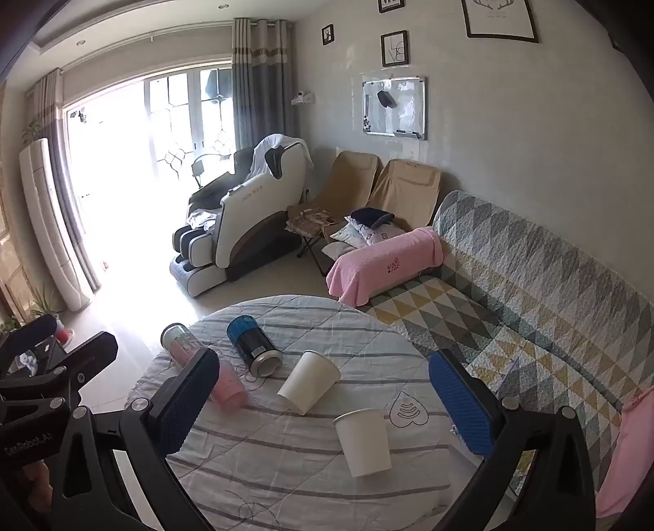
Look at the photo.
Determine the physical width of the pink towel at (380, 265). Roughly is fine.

22cm

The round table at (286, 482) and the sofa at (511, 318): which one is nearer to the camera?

the round table

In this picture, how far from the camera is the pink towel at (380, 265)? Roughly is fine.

105cm

